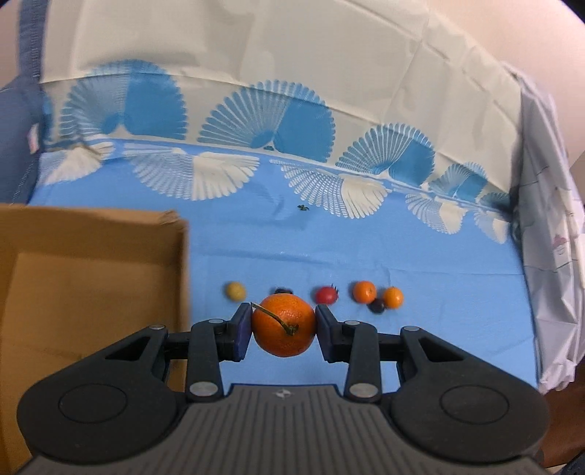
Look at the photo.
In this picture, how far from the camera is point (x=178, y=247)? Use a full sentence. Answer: From the lens, point (x=178, y=247) is about 30 centimetres away.
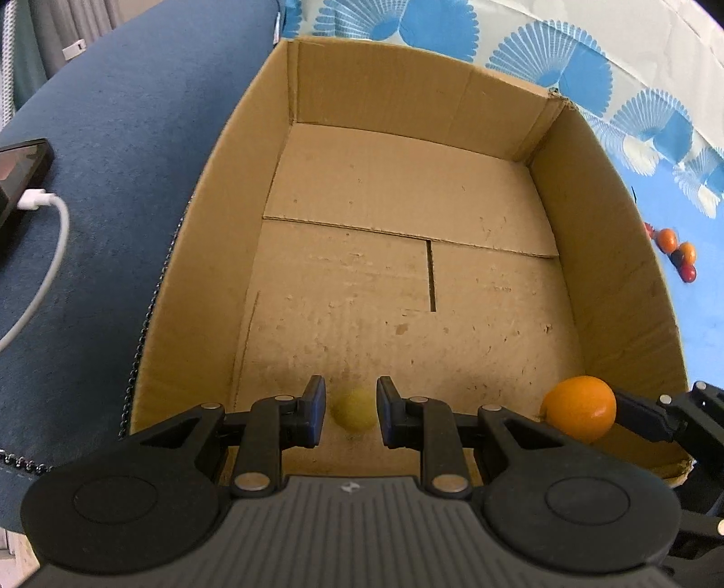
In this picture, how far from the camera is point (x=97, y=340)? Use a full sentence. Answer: From the lens, point (x=97, y=340) is about 14 centimetres away.
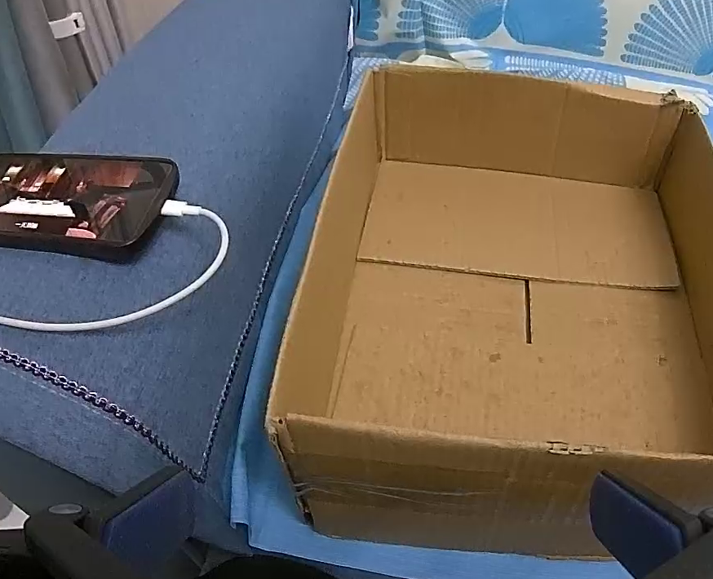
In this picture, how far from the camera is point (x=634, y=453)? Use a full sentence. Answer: From the lens, point (x=634, y=453) is about 25 centimetres away.
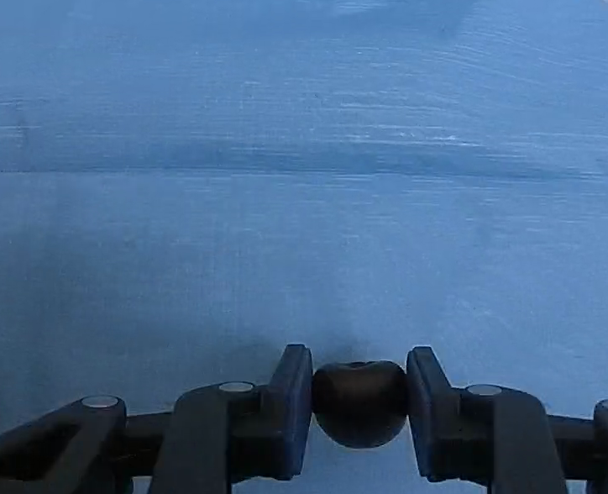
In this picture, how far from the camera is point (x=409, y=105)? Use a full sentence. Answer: From the lens, point (x=409, y=105) is about 23 centimetres away.
